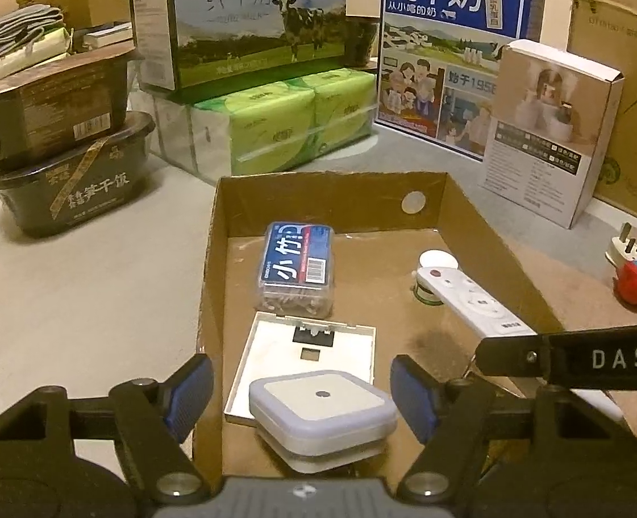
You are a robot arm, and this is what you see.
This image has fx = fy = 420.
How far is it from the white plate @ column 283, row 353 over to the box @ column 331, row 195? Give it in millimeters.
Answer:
About 158 mm apart.
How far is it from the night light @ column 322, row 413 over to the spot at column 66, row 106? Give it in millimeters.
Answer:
About 366 mm apart.
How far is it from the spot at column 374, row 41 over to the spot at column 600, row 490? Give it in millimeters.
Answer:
About 680 mm apart.
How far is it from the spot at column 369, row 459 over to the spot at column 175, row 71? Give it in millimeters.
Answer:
About 408 mm apart.
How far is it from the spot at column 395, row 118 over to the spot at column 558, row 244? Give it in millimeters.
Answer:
About 331 mm apart.
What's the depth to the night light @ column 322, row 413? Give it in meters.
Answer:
Approximately 0.186 m.
